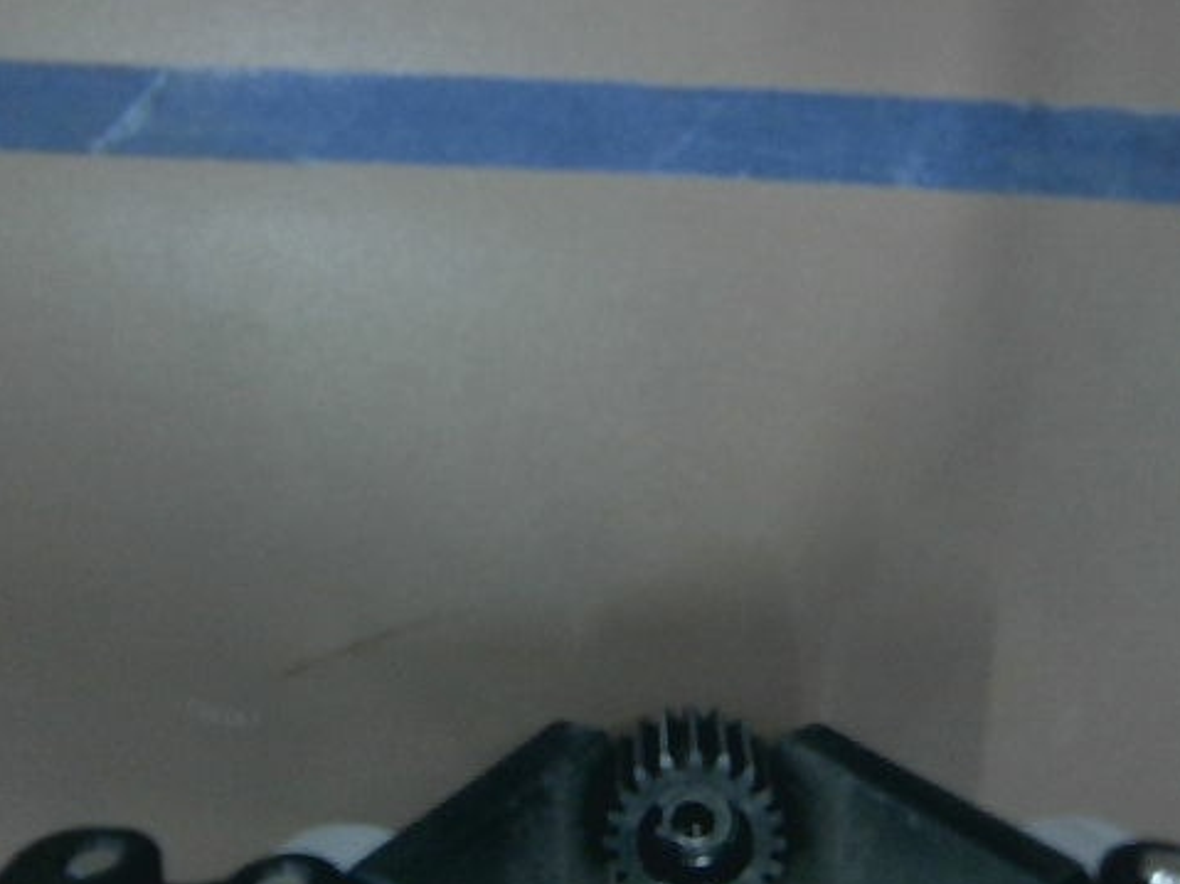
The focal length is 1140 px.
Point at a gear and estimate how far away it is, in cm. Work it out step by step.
Location: (695, 843)
Edge pixels: (614, 808), (777, 808)
Apparent size = 777 - 614 = 163 px
Physical size ~ 1.9 cm
Depth = focal length * physical size / apparent size = 1140 * 1.9 / 163 = 13.3 cm
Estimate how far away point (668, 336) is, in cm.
13.3
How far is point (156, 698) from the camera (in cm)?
14.3
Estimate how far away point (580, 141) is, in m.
0.129
